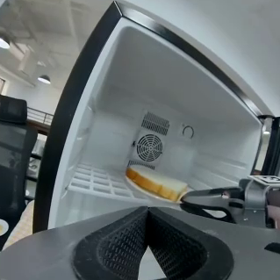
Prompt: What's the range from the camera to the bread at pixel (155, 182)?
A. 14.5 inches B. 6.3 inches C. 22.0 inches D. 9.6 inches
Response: D

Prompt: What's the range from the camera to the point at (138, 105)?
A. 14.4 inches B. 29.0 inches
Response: A

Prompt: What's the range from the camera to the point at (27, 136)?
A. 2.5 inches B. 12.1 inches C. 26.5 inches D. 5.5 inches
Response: C

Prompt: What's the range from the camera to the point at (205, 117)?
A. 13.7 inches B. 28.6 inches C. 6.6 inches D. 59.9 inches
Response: A

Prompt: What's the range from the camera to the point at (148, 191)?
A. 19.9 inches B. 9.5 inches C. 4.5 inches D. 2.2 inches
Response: B

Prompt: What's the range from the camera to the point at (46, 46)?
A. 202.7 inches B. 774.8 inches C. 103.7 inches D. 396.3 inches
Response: C

